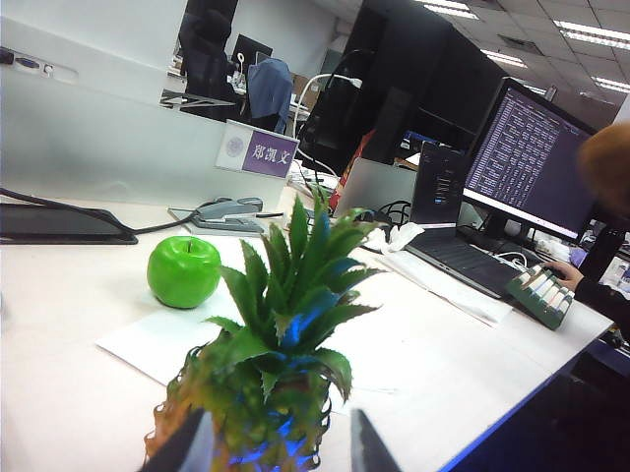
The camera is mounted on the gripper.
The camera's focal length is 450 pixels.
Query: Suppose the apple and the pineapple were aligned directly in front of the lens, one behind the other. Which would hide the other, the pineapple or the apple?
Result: the pineapple
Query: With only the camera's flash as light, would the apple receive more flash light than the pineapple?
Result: no
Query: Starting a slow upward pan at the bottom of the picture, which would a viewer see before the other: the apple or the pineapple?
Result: the pineapple
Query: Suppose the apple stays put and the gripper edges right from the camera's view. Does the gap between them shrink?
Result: no
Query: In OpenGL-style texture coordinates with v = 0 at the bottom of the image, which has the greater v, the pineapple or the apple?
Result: the apple
